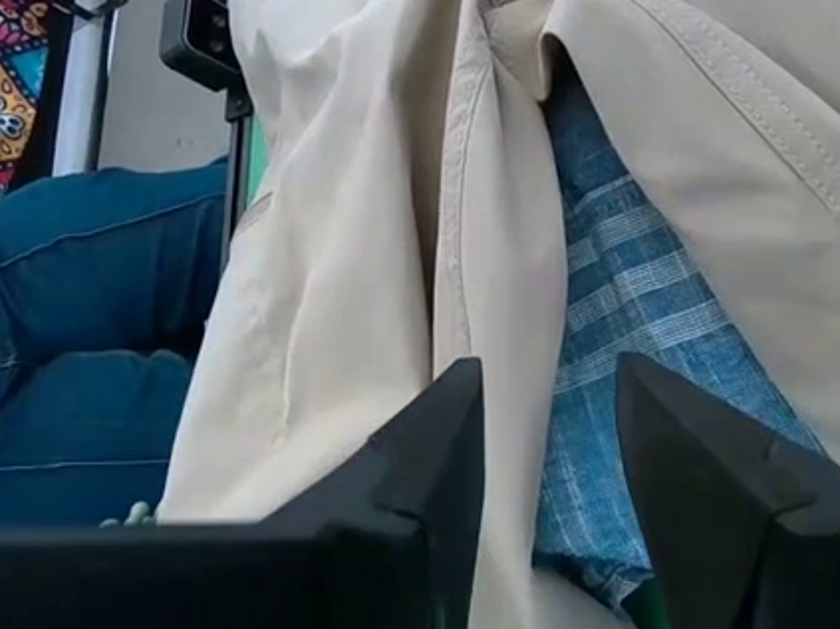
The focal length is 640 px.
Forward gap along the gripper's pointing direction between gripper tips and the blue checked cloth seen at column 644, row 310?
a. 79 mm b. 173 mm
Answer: a.
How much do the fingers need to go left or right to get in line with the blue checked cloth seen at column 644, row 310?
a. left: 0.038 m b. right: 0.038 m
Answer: b.
